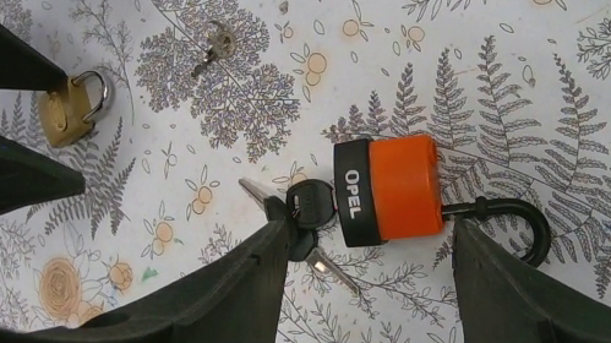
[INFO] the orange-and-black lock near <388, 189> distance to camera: 198 millimetres.
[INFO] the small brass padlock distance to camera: 296 millimetres.
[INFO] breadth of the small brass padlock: 34 millimetres.
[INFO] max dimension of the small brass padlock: 50 millimetres.
